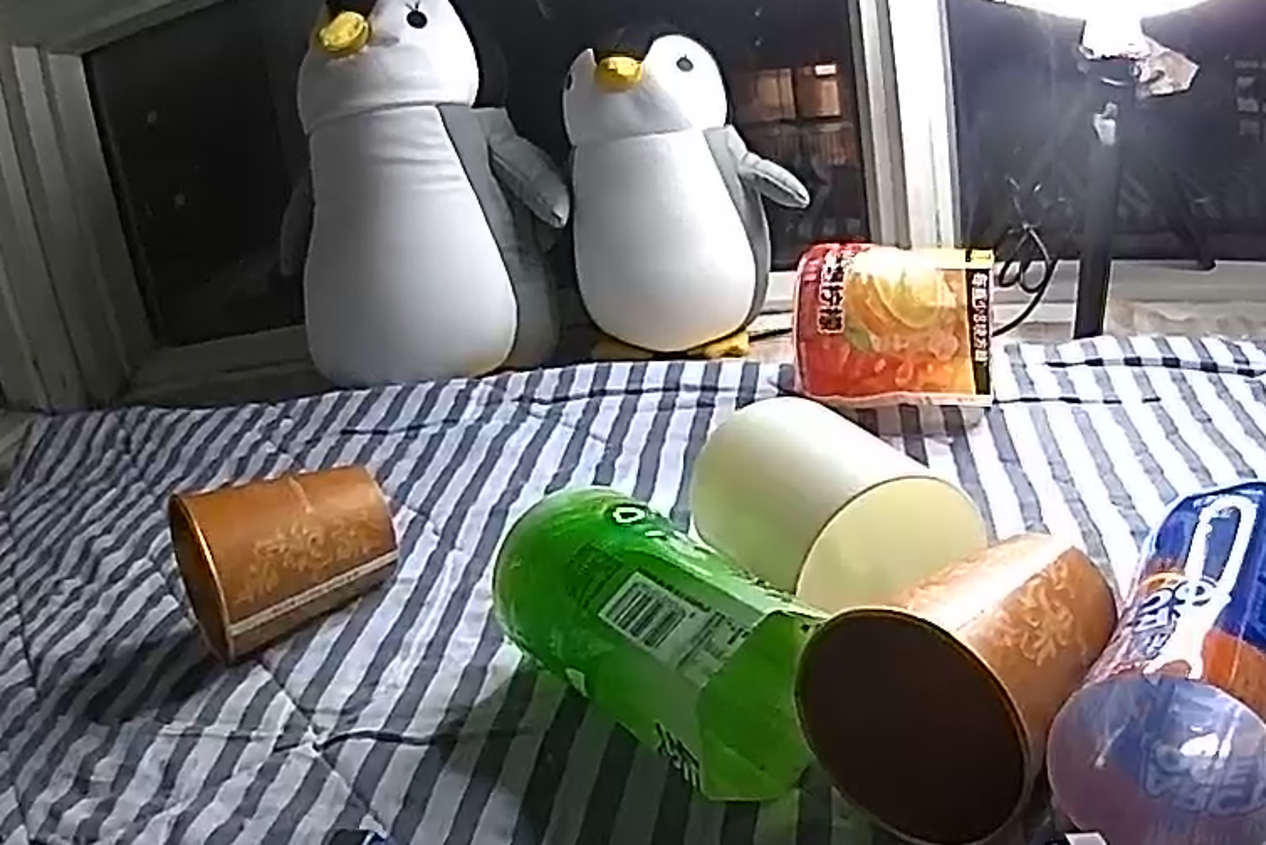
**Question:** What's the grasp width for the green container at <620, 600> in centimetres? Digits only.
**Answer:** 5.7

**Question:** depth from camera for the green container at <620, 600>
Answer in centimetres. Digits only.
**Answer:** 31.0

